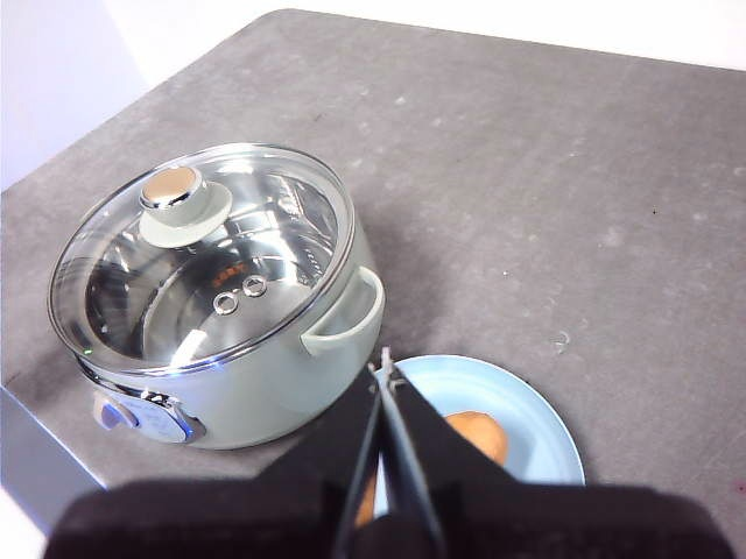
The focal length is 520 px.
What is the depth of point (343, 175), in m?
0.656
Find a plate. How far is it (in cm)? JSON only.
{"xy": [530, 420], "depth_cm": 40.6}
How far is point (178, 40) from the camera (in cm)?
129.8
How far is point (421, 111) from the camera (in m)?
0.718
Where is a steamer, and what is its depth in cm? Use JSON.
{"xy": [251, 373], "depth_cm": 35.2}
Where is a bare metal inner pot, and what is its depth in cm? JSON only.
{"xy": [176, 292], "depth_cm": 50.0}
